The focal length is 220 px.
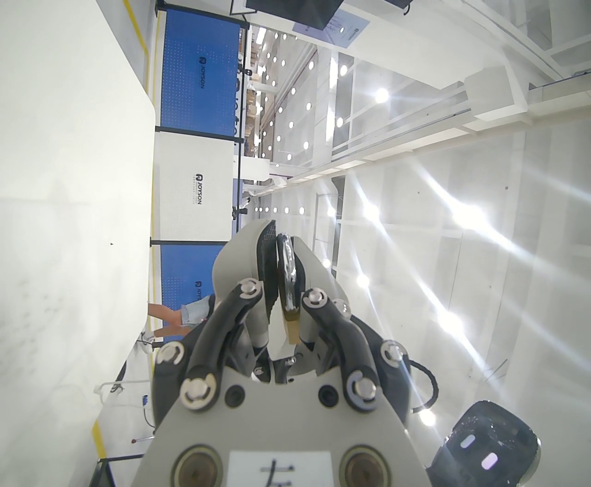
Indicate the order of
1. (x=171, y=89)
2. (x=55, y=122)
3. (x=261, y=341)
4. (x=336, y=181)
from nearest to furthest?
1. (x=261, y=341)
2. (x=55, y=122)
3. (x=171, y=89)
4. (x=336, y=181)

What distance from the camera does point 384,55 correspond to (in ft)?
9.989

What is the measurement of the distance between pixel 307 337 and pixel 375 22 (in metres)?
3.834

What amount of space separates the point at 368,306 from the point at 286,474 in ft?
17.657

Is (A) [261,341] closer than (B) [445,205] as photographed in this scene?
Yes

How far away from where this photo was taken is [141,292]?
0.568 metres

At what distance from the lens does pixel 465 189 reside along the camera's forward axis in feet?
12.824

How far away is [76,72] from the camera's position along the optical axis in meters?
0.225

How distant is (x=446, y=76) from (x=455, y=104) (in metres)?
0.560

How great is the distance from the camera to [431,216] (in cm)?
415.1

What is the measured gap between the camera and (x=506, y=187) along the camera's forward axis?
11.686 ft

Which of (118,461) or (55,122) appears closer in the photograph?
(55,122)

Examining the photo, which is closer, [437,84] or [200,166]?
[200,166]

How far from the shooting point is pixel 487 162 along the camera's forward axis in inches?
146.77

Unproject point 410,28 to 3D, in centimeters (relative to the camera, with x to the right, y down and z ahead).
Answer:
(156.2, -272.7, 256.2)

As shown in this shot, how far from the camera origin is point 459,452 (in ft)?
1.370

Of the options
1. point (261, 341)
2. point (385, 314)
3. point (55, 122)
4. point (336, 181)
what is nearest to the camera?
point (261, 341)

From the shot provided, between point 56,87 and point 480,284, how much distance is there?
16.999 ft

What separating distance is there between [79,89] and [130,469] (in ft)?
9.915

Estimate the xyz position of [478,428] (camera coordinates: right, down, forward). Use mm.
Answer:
(414, 402, 431)

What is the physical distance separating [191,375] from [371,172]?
17.882 ft

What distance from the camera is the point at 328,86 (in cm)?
476.7

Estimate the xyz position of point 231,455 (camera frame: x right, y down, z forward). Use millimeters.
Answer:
(-13, 48, 48)
